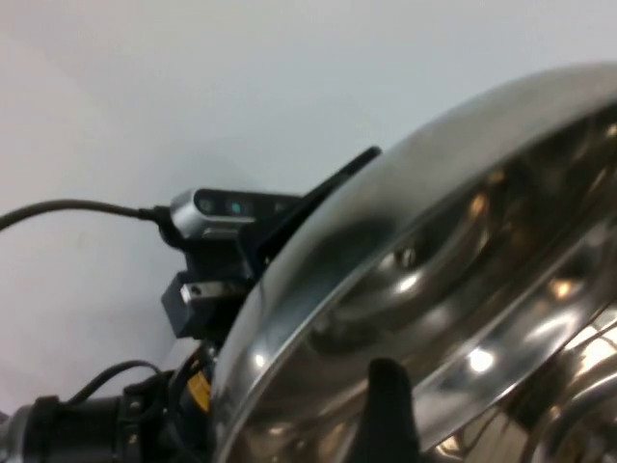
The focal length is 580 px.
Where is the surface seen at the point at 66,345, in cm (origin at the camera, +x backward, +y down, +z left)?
(-68.8, 11.9, 28.1)

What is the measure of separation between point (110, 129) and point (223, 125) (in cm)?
12.8

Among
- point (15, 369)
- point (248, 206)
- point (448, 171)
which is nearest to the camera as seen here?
point (448, 171)

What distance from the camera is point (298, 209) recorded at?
21.8 centimetres

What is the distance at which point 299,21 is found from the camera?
575mm

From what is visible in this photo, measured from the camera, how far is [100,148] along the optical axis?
0.68 metres

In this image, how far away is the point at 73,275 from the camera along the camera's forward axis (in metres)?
0.67

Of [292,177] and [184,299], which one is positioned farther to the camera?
[292,177]

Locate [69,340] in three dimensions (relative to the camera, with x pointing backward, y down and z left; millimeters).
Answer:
(-688, 112, 276)

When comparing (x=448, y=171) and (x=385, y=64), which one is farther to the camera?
(x=385, y=64)

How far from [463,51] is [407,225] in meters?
0.44

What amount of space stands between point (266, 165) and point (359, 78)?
16.1 centimetres

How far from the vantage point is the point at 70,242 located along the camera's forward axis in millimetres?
663

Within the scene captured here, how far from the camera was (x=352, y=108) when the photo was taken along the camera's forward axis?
649 mm

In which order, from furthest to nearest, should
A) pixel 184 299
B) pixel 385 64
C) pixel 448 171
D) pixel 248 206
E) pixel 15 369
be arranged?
pixel 15 369
pixel 385 64
pixel 248 206
pixel 184 299
pixel 448 171

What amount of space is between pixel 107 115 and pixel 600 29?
0.49 m

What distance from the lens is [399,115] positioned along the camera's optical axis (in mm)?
639

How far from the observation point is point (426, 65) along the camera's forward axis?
0.56 m

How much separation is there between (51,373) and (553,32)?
2.056ft

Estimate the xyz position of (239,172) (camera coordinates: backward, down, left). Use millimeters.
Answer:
(-718, -89, 82)

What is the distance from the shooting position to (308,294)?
0.13 m

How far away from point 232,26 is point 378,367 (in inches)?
21.26

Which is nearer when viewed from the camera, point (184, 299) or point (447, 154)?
point (447, 154)
